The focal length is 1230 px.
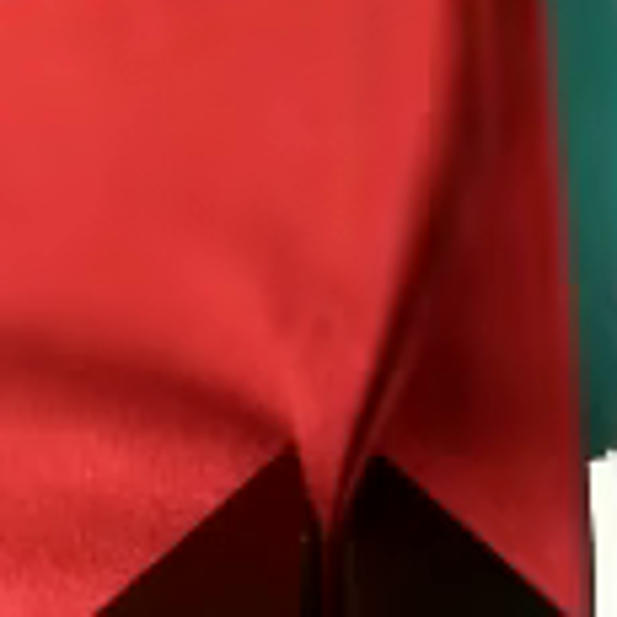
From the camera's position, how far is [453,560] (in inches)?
4.93

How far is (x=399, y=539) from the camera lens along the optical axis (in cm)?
13.1

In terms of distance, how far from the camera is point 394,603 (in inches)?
4.63

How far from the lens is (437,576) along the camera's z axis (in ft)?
0.399

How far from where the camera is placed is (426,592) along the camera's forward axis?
0.118m

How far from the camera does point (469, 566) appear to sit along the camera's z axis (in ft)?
0.408

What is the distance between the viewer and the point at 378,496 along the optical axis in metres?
0.142
